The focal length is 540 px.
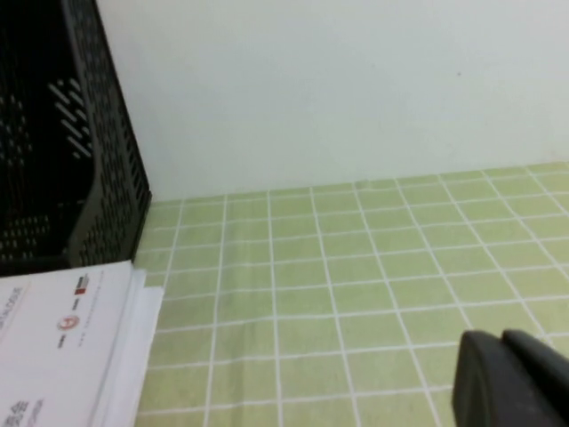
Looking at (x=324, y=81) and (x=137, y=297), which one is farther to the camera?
(x=324, y=81)

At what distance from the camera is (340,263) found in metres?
0.457

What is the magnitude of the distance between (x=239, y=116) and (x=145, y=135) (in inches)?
3.74

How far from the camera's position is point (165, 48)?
486mm

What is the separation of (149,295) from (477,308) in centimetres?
24.2

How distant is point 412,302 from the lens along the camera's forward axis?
0.412 metres

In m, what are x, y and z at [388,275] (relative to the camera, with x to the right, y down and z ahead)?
(0.091, 0.045, 0.441)

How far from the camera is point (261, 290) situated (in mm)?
436

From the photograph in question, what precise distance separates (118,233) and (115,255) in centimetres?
2.3

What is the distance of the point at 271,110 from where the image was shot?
0.523 metres

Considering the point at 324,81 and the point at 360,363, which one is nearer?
the point at 360,363

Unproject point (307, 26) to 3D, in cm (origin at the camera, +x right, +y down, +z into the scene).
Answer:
(2.7, -17.3, 48.1)

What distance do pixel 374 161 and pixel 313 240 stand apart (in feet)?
0.422

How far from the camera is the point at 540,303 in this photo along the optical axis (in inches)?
15.86

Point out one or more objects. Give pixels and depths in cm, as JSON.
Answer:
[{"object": "holder", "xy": [62, 150], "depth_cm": 53.7}]

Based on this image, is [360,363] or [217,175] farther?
[217,175]

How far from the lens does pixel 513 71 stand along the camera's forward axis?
20.31 inches

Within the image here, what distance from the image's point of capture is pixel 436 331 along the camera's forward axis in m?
0.386
